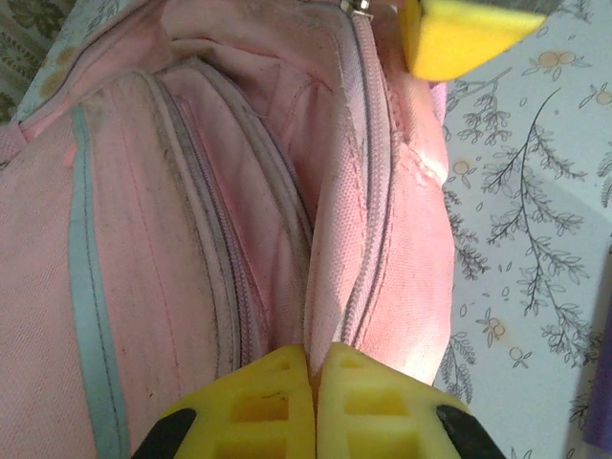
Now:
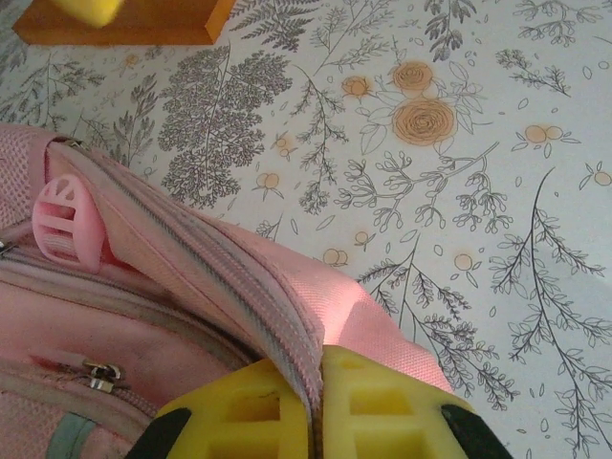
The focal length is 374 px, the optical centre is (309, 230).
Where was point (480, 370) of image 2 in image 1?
[460, 250]
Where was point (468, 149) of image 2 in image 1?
[481, 74]
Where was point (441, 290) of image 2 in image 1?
hidden
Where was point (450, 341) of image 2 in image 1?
hidden
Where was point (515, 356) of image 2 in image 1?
[492, 240]
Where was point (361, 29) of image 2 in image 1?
out of view
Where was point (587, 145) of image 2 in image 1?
[597, 68]
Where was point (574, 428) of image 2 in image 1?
[529, 294]
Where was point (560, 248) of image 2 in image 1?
[550, 157]
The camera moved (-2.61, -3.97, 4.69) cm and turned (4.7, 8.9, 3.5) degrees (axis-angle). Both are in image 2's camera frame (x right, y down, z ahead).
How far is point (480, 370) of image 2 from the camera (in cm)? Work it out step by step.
Same point in image 1: (460, 250)
Lens distortion: small
With the camera's turn undone = (460, 250) rotated by (-4.7, -8.9, -3.5) degrees = (398, 272)
Parallax in y = 272 - 370 = -98 px
Pixels from centre = 272 - 230 = 42 px
Depth = (focal length * move down - pixels from centre * move ahead) / parallax = (374 * (-3.97) - 42 * 4.69) / (-98) = (-1484.78 - 196.98) / (-98) = -1681.76 / (-98) = 17.2 cm
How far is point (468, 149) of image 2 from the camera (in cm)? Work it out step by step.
Same point in image 1: (481, 74)
Lens distortion: small
With the camera's turn undone = (481, 74) rotated by (-4.7, -8.9, -3.5) degrees = (403, 109)
Parallax in x = 403 - 468 = -65 px
Pixels from centre = 403 - 309 = 94 px
Depth = (focal length * move right - pixels from centre * move ahead) / parallax = (374 * (-2.61) - 94 * 4.69) / (-65) = (-976.14 - 440.86) / (-65) = -1417 / (-65) = 21.8 cm
